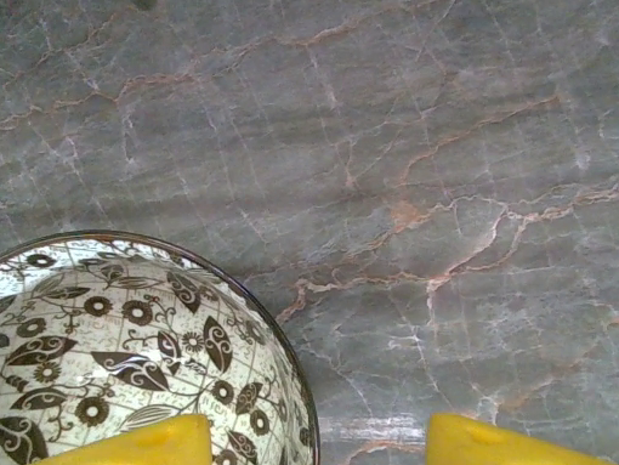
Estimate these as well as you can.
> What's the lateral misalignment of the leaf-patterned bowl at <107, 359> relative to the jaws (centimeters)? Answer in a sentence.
The left-right offset of the leaf-patterned bowl at <107, 359> with respect to the end effector is 7.8 centimeters to the left.
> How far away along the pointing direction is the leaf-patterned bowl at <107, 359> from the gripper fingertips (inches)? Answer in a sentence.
In the gripper's forward direction, the gap from the tips to the leaf-patterned bowl at <107, 359> measures 2.8 inches.
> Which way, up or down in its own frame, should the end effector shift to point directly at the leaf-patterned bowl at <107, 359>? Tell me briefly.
Go down.
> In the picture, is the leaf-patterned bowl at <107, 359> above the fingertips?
Yes.
